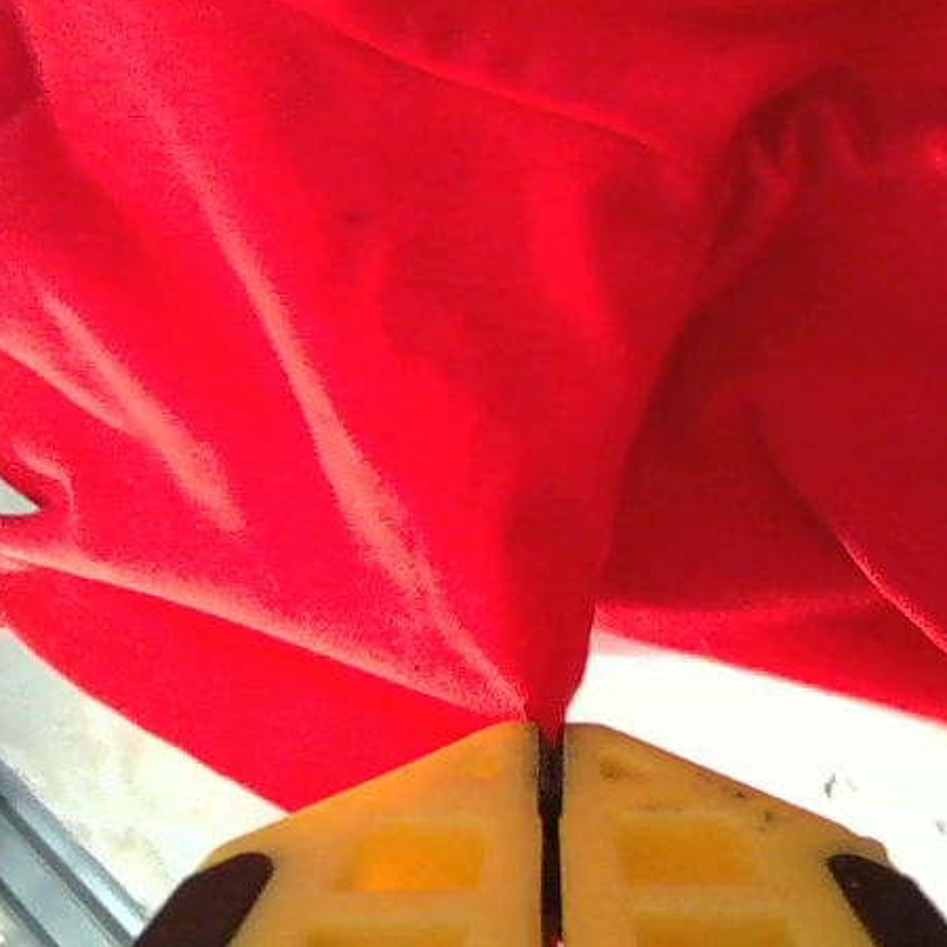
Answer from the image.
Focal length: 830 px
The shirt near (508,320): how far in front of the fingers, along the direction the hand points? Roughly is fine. 7 centimetres from the fingertips.
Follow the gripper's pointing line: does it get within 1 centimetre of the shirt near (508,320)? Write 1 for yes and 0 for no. 0
